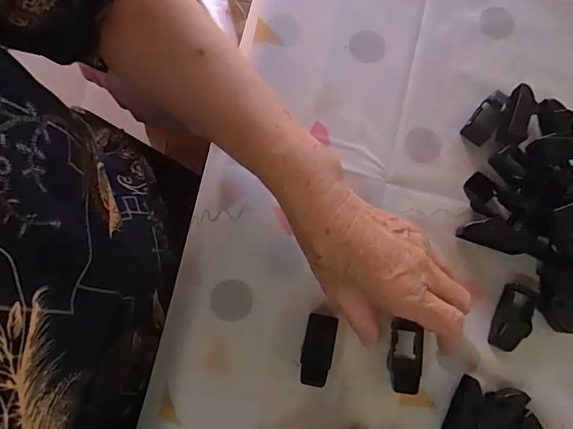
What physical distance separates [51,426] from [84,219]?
5.34 inches

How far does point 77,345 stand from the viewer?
0.968 feet

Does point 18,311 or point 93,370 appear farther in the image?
point 93,370

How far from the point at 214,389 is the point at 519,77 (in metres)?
0.367

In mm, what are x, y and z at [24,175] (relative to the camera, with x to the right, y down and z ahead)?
(-136, -20, 232)

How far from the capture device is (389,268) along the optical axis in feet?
0.893

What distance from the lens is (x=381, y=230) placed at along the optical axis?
11.27 inches

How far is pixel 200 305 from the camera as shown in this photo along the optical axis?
361 mm

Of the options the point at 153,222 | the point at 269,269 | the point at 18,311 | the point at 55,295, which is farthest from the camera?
the point at 153,222

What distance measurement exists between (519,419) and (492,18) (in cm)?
33.8

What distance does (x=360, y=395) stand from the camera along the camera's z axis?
0.327m

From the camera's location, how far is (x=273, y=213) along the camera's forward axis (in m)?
0.355

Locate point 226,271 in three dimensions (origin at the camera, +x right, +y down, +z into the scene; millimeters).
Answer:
(-49, 48, 364)

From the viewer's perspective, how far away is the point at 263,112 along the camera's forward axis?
0.941 feet

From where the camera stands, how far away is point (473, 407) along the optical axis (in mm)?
307

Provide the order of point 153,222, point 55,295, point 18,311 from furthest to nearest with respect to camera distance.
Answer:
point 153,222 → point 55,295 → point 18,311

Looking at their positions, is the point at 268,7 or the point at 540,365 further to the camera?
the point at 268,7

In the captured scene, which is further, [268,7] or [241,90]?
[268,7]

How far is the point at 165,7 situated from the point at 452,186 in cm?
25.3

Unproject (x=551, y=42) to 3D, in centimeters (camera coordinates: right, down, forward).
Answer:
(23.6, -15.4, 37.5)

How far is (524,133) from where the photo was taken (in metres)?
0.344

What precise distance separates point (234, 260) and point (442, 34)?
272 millimetres

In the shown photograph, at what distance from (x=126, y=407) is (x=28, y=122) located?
26.9cm
